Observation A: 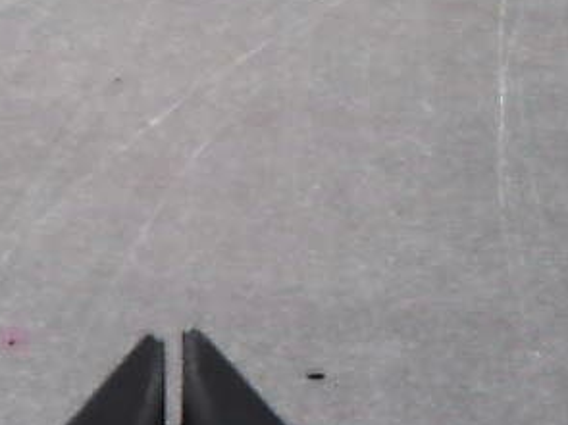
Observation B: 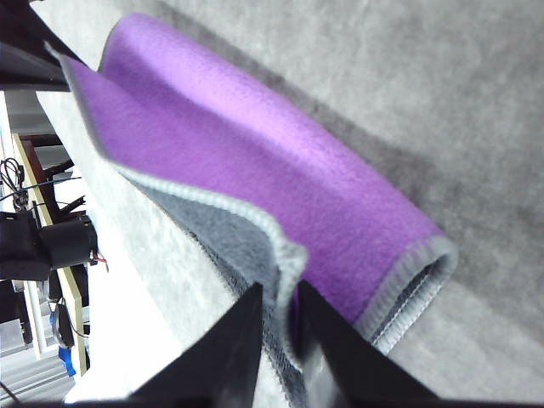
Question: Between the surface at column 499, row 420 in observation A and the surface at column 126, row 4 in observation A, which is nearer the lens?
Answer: the surface at column 499, row 420 in observation A

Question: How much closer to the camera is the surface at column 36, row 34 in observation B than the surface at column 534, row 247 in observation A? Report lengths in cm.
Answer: 10.3 centimetres

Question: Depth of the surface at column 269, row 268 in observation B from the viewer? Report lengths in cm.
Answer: 12.6 centimetres

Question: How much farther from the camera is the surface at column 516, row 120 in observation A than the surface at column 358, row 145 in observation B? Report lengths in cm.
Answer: 22.2 centimetres

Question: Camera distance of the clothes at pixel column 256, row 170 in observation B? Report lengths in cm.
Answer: 15.5 centimetres

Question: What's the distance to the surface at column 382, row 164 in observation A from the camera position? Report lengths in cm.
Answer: 33.6 centimetres

